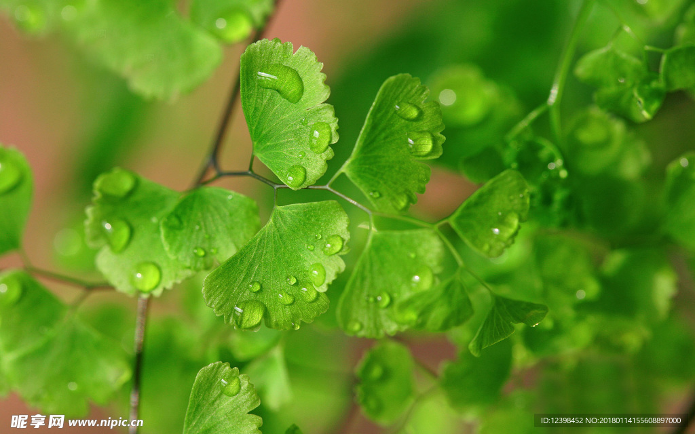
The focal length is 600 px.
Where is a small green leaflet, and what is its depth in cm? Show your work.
Pixel: (288, 111)
Edge pixels: (268, 40), (307, 184)
Apparent span = sqrt((307 - 268)^2 + (184 - 40)^2) = 149 px
Real span ≈ 1.3 cm
Depth = focal length * real span / apparent span = 600 * 1.3 / 149 = 5.2 cm
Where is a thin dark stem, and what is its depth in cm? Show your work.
Pixel: (138, 357)
Edge pixels: (132, 432), (143, 296)
Apparent span = sqrt((143 - 132)^2 + (432 - 296)^2) = 136 px
Real span ≈ 1.6 cm
Depth = focal length * real span / apparent span = 600 * 1.6 / 136 = 7.1 cm
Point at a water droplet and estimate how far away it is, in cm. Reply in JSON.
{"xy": [282, 81], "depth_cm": 5.2}
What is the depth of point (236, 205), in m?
0.059
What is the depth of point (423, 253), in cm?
5.9
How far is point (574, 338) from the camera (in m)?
0.072
